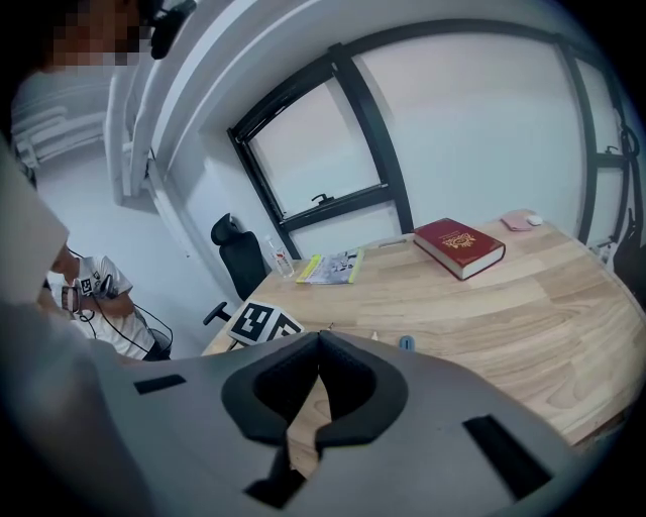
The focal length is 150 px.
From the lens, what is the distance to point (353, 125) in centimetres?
71.0

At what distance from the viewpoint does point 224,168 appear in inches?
34.23

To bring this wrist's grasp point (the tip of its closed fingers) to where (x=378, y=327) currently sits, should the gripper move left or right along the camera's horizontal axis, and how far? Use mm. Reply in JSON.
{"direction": "right", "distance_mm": 141}

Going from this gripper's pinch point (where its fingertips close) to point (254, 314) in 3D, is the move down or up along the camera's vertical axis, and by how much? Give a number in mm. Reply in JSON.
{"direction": "down", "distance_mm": 30}

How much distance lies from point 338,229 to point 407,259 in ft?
2.221

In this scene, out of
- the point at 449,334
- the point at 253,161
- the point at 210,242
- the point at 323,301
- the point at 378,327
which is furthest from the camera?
the point at 210,242

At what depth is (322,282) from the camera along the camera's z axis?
22.49 inches

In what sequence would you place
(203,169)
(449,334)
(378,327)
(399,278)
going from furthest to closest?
(203,169)
(399,278)
(378,327)
(449,334)

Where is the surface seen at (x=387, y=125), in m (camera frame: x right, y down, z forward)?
(0.353, -0.702, 0.629)

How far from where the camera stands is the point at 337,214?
101.8cm

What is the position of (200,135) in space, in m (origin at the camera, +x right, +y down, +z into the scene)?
(-0.813, -0.814, 0.697)

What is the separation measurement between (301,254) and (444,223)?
1132 mm

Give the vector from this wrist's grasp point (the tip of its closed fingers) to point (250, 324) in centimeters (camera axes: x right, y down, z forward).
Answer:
(-9.0, 4.1, 8.3)

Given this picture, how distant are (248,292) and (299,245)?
577 mm

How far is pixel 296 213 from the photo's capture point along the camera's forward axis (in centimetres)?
118.0

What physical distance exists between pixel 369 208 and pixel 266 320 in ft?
3.078

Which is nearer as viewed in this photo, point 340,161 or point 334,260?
point 334,260

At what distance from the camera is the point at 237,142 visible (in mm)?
913

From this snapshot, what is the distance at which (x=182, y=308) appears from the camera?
3.728ft

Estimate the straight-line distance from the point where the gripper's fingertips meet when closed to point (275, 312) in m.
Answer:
0.113

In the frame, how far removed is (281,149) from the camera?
36.40 inches

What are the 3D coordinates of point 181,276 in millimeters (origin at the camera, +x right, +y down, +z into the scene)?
(-1370, 192, 1176)

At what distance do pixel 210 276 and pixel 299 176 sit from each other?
1221mm

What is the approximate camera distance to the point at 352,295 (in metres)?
0.461

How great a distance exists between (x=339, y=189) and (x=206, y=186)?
3.201ft

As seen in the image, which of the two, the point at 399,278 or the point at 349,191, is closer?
the point at 399,278
